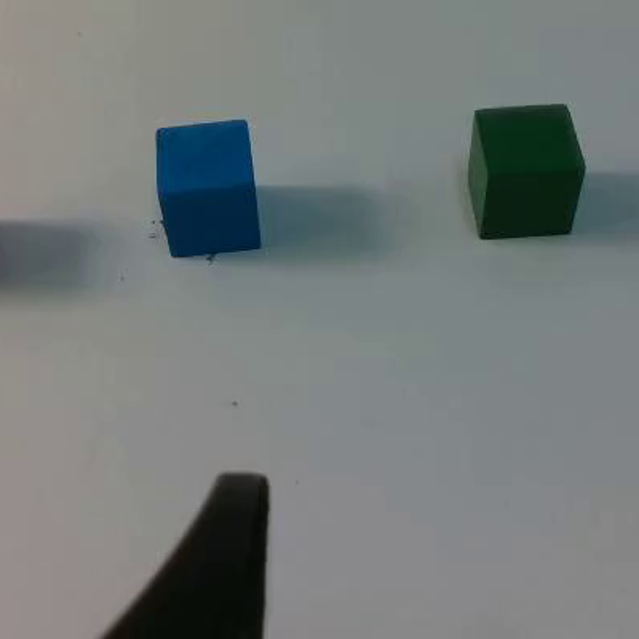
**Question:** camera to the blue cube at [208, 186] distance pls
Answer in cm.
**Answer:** About 48.5 centimeters.

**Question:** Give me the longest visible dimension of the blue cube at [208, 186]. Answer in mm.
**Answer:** It's about 69 millimeters long.

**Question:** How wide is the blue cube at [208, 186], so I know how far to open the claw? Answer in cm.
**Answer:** My estimate is 4.8 centimeters.

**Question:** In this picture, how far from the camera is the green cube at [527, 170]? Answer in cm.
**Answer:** Roughly 48.3 centimeters.

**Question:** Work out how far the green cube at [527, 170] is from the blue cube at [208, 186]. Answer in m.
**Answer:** approx 0.159 meters

